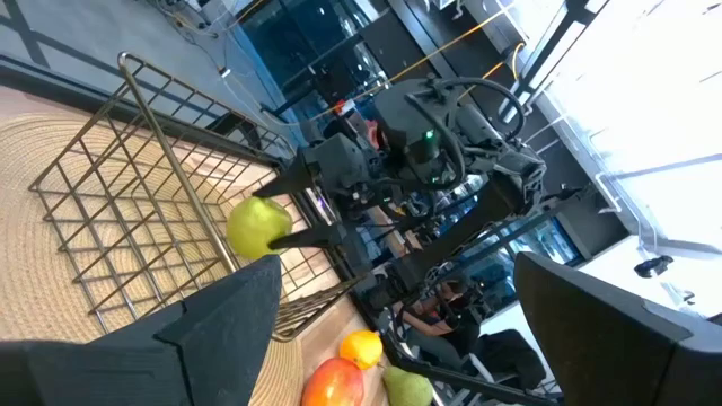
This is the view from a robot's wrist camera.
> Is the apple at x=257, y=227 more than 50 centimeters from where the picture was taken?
No.
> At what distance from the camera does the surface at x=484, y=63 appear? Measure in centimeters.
364.2
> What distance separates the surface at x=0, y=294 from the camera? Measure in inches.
8.3
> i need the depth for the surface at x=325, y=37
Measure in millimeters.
3831
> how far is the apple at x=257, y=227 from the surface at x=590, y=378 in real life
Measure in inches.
13.8
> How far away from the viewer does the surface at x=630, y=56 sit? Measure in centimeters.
290.5
